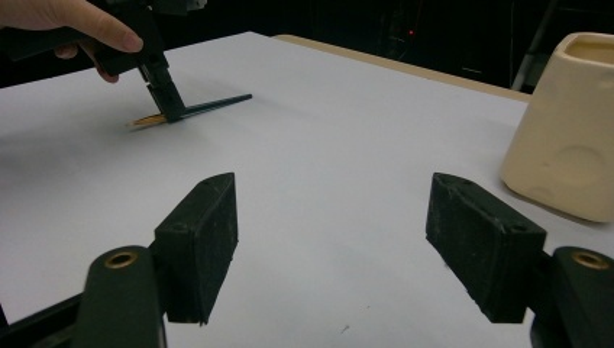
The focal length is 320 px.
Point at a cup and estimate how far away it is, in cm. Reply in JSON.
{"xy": [561, 123], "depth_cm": 20.5}
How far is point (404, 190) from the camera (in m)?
0.26
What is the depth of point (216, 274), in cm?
7.9
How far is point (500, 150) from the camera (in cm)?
31.1
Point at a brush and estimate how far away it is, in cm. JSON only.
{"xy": [210, 105], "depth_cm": 37.4}
